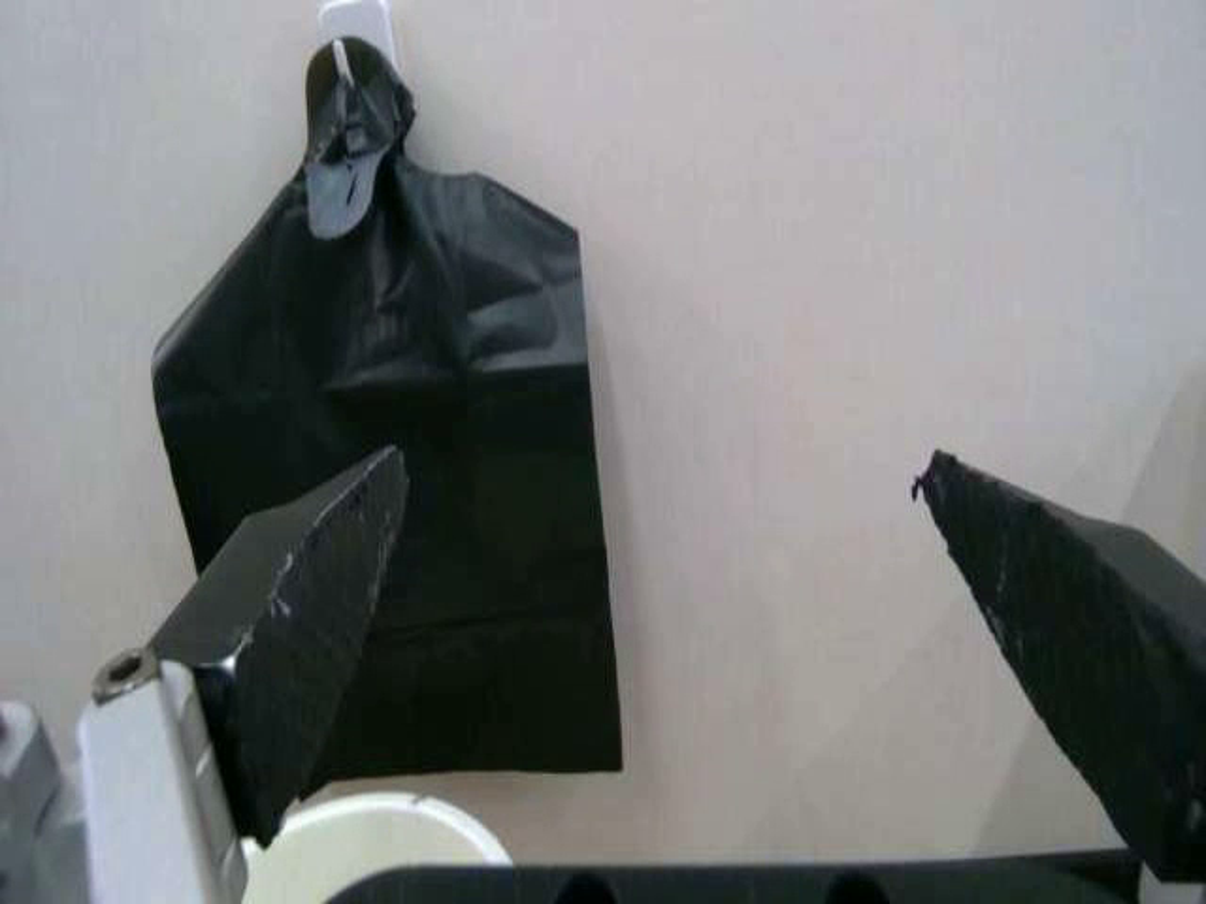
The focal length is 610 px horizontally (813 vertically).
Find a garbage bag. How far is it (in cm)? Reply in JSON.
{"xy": [396, 306], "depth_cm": 42.5}
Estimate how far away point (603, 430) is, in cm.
48.6
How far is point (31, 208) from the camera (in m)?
0.47
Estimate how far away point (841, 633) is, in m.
0.51
